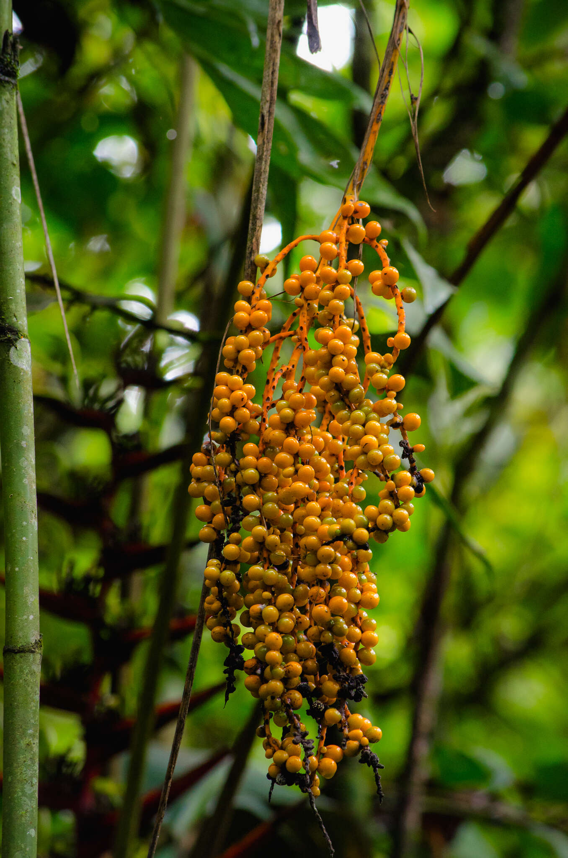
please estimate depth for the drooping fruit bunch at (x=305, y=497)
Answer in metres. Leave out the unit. 0.504
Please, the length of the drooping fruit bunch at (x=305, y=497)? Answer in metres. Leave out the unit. 0.294
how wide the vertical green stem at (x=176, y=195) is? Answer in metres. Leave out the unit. 0.016
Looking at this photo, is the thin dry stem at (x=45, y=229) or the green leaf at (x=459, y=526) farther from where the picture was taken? green leaf
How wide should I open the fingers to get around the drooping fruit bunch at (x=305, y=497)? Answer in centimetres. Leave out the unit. 11.3
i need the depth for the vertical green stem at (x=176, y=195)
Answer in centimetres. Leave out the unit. 101.8
